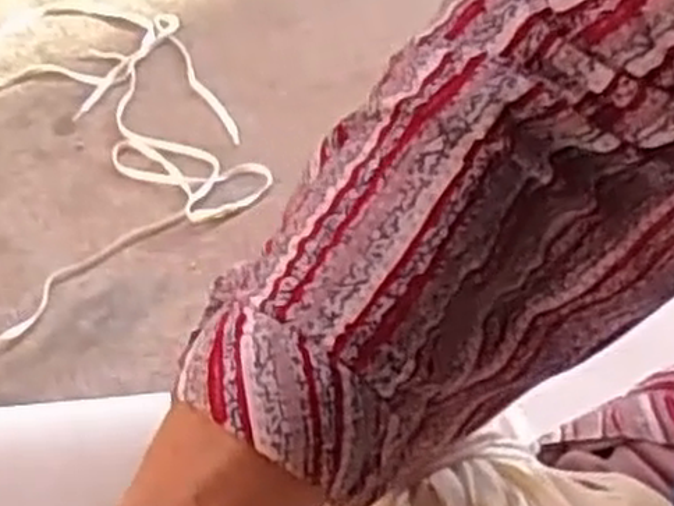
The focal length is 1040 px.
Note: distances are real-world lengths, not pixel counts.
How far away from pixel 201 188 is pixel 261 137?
0.396 ft

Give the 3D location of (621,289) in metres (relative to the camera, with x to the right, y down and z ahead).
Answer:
(0.081, 0.011, 0.317)

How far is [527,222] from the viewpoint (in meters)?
0.296

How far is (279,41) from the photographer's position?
4.352 feet

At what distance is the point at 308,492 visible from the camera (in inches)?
10.50

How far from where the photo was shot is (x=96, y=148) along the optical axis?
44.79 inches

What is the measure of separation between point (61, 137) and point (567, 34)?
969 mm

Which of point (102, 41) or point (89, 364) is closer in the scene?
point (89, 364)

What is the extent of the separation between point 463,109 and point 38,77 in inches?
42.14

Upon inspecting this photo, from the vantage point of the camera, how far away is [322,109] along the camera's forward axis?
1214 mm

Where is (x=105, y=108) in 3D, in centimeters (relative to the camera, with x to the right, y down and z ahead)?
(-27.6, -17.4, 121.4)

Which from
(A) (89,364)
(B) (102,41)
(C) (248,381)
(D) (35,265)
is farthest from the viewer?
(B) (102,41)

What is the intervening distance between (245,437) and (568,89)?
12.0cm

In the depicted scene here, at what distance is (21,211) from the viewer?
105.3 cm

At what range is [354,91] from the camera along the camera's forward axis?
1.243 meters

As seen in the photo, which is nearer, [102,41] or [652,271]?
[652,271]

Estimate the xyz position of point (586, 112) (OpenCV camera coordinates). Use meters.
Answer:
(0.063, -0.036, 0.277)

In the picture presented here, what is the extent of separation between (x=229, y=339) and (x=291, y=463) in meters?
0.035

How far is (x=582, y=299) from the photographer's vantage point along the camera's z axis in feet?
1.036

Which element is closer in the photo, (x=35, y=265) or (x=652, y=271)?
(x=652, y=271)

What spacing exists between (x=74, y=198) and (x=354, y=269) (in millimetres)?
845

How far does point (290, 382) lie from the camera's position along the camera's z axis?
0.257 meters

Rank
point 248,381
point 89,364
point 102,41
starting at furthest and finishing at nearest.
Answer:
point 102,41
point 89,364
point 248,381
